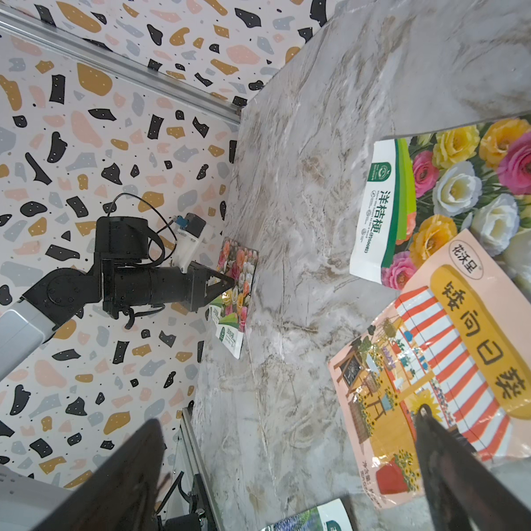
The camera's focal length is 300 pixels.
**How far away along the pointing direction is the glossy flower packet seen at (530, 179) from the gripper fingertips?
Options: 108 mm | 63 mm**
108 mm

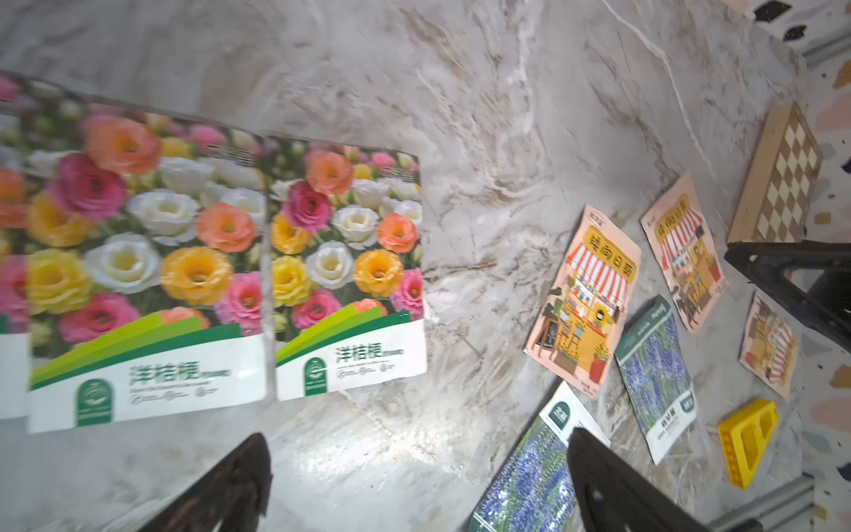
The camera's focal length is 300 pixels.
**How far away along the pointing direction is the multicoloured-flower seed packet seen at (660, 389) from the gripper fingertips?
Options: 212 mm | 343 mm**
212 mm

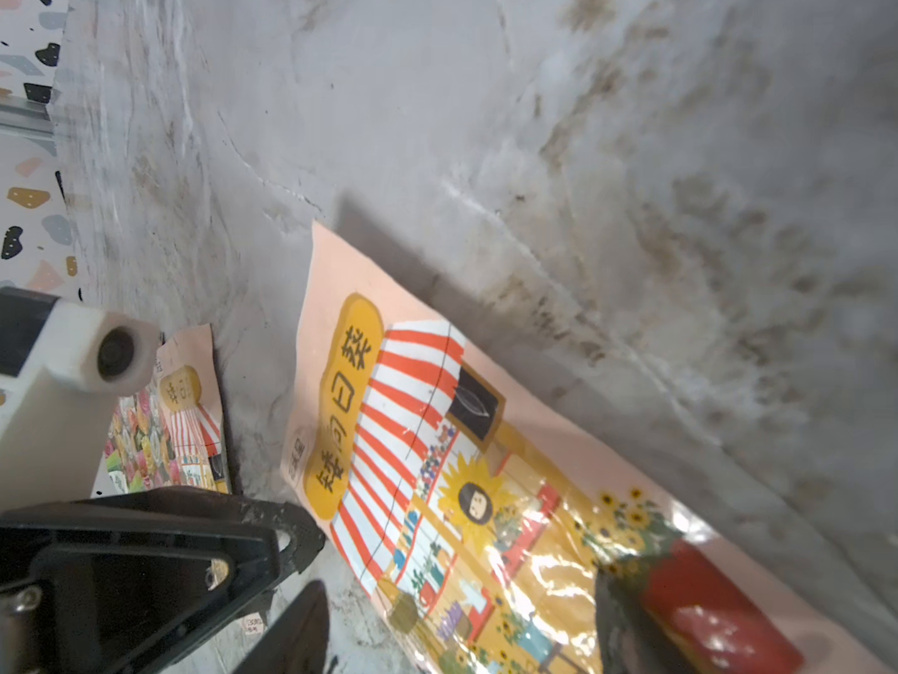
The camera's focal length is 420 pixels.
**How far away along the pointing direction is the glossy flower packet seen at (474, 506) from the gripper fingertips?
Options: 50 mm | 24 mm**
24 mm

